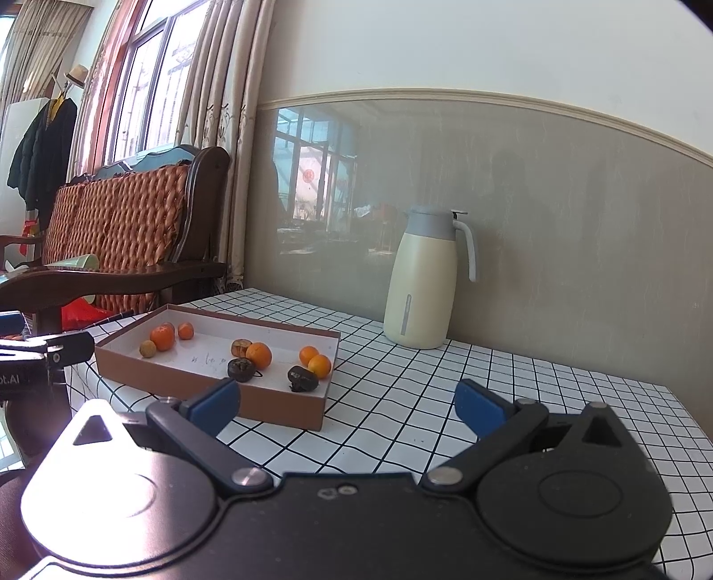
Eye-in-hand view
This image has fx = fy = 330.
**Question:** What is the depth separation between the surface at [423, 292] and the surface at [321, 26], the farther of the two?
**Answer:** 0.137 m

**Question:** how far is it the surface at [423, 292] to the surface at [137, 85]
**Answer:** 2.250 m

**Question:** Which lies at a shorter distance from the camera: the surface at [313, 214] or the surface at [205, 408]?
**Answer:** the surface at [205, 408]

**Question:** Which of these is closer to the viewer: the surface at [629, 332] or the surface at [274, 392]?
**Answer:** the surface at [274, 392]

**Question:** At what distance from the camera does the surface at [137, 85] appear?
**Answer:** 1.496 m

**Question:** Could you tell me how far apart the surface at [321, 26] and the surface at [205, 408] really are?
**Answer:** 1.077 m

